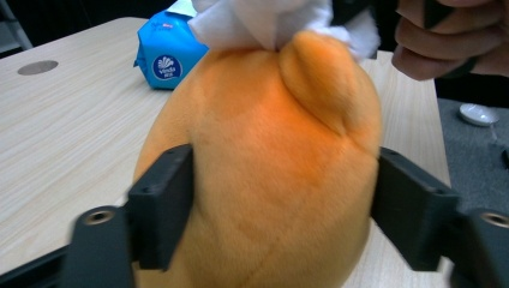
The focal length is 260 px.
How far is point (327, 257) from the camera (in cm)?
7.3
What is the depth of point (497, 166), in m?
1.130
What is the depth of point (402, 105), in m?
0.290
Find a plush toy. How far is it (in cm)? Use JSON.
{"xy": [273, 111], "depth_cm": 7.6}
